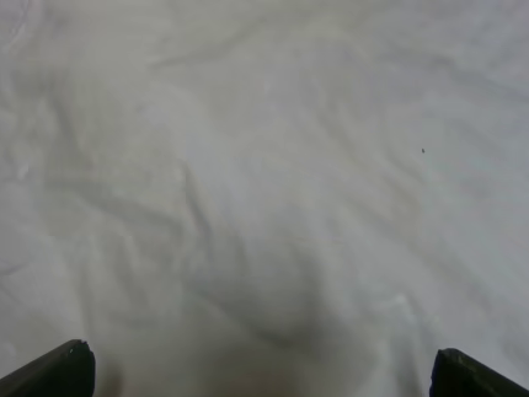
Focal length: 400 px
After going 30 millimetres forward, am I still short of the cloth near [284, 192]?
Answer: yes
